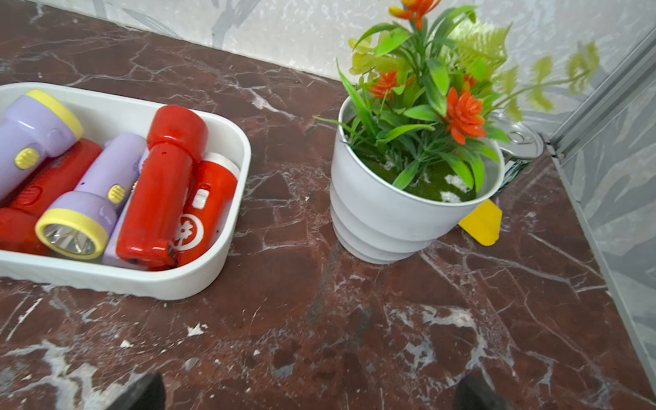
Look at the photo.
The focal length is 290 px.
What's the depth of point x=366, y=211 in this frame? Approximately 23 cm.
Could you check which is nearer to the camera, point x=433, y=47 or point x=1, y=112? Point x=433, y=47.
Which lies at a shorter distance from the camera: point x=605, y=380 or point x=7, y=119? Point x=7, y=119.
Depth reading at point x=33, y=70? Approximately 36 cm.
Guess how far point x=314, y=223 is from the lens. Approximately 31 cm.
